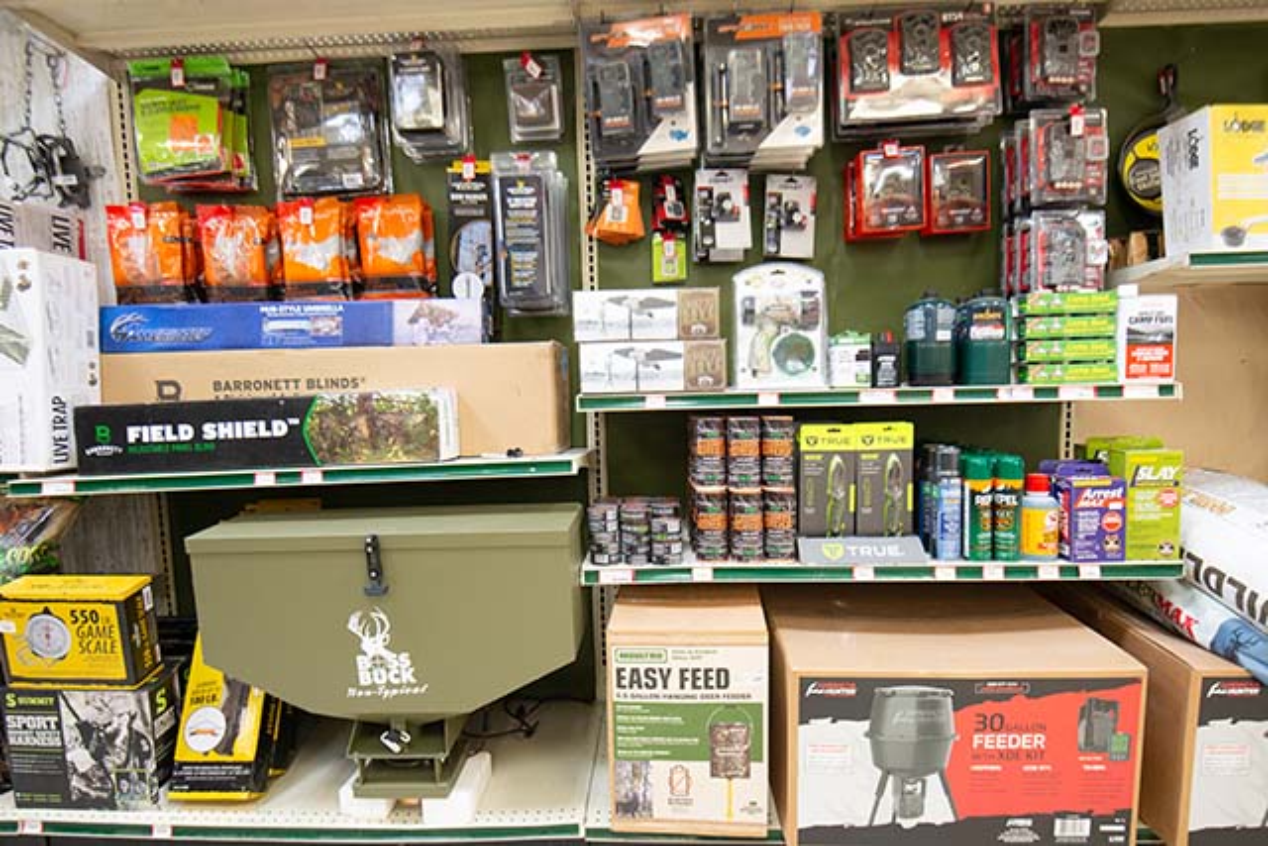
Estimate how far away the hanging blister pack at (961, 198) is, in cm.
182.2
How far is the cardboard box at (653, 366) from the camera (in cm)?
154.7
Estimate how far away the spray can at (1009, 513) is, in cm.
150.6
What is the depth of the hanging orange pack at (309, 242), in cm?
180.2
